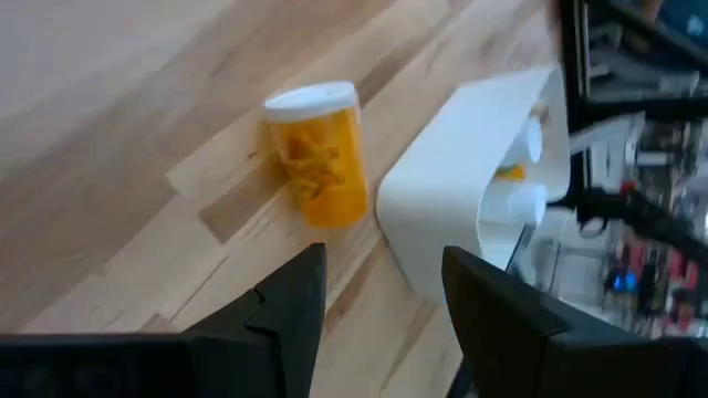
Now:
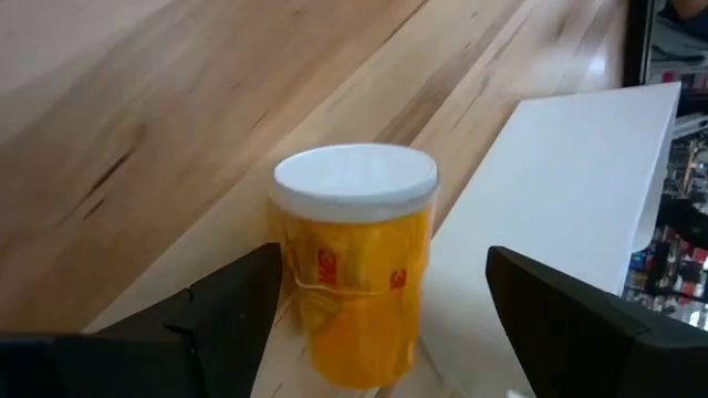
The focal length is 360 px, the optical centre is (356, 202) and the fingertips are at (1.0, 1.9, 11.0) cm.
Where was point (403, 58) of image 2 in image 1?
[365, 42]
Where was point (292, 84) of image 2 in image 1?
[296, 49]
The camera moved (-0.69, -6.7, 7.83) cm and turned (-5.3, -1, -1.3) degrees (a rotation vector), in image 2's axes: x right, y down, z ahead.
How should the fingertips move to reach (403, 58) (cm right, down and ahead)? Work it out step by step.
In image 1: (365, 42)
Lens distortion: small
Without the rotation = (365, 42) rotated by (5.3, 1, 1.3) degrees = (376, 0)
Parallax in y = 0 − 58 = -58 px
Pixels from centre = 0 − 202 = -202 px
Depth = (focal length × move down − pixels from centre × move ahead) / parallax = (360 × (-6.7) − (-202) × 7.83) / (-58) = (-2412 − (-1581.66)) / (-58) = -830.34 / (-58) = 14.3 cm
Right of the camera = (x − centre x) × depth / focal length = (403 − 356) × 14.3 / 360 = 1.9 cm
Down from the camera = (y − centre y) × depth / focal length = (58 − 202) × 14.3 / 360 = -5.7 cm
From the fingertips = (right, down, depth) − fingertips = (1.9, -5.7, 14.3) − (1.0, 1.9, 11.0) = (0.9, -7.6, 3.3) cm
Between the fingers? no
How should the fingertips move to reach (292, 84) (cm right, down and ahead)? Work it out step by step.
In image 1: (296, 49)
Lens distortion: small
Without the rotation = (296, 49) rotated by (5.3, 1, 1.3) degrees = (304, 7)
Parallax in y = 7 − 84 = -77 px
Pixels from centre = 7 − 202 = -195 px
Depth = (focal length × move down − pixels from centre × move ahead) / parallax = (360 × (-6.7) − (-195) × 7.83) / (-77) = (-2412 − (-1526.85)) / (-77) = -885.15 / (-77) = 11.5 cm
Right of the camera = (x − centre x) × depth / focal length = (292 − 356) × 11.5 / 360 = -2.0 cm
Down from the camera = (y − centre y) × depth / focal length = (84 − 202) × 11.5 / 360 = -3.8 cm
From the fingertips = (right, down, depth) − fingertips = (-2.0, -3.8, 11.5) − (1.0, 1.9, 11.0) = (-3.0, -5.7, 0.5) cm
Between the fingers? no
